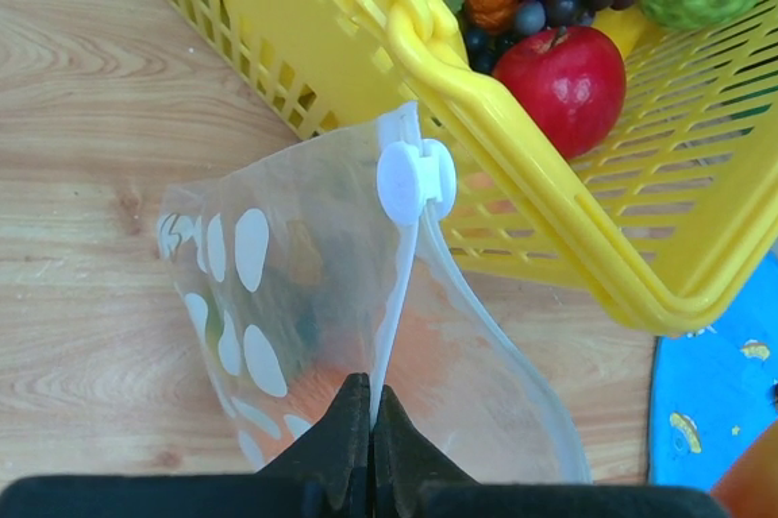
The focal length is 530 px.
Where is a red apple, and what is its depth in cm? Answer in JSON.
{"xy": [563, 74], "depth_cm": 30.0}
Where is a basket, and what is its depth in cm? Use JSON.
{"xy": [659, 221], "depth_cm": 23.0}
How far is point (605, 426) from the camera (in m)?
0.475
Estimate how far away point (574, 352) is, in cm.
46.1
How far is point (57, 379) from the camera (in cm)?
33.9
